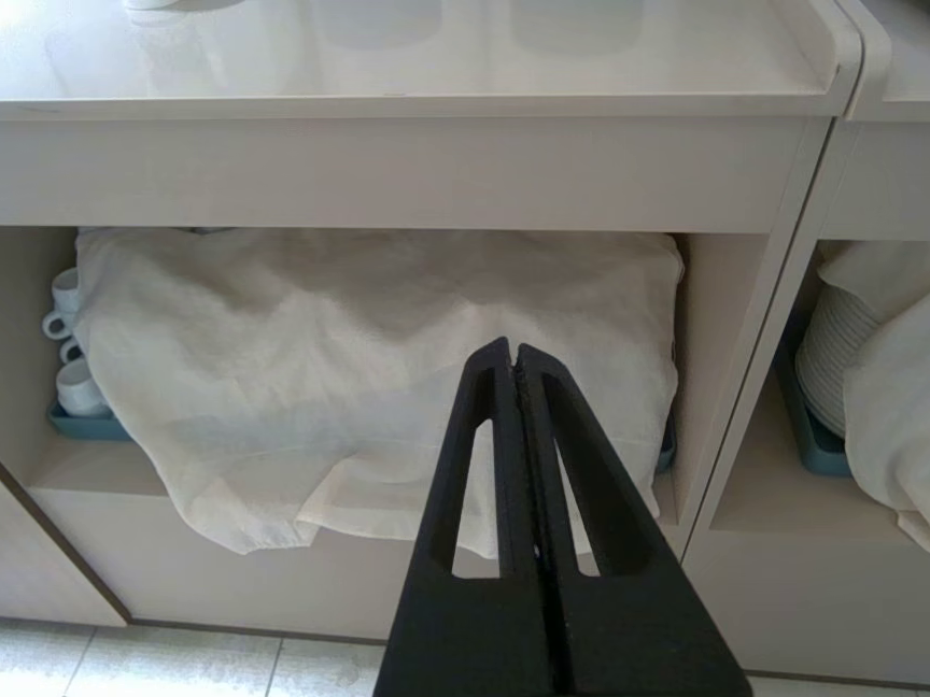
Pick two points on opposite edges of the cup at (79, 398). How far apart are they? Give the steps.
True size ~ 7.3 cm
Edge pixels: (64, 365), (89, 417)
Size in pixels = sqrt((89 - 64)**2 + (417 - 365)**2) = 58 px
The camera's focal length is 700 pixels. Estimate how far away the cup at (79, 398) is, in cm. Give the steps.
Distance from the camera = focal length * true size / size in pixels = 700 * 7.3 / 58 = 88.1 cm
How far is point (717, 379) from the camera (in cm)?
65.6
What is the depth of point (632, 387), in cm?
76.9
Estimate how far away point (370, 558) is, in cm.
90.4
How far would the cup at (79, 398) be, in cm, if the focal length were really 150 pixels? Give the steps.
Distance from the camera = focal length * true size / size in pixels = 150 * 7.3 / 58 = 18.9 cm
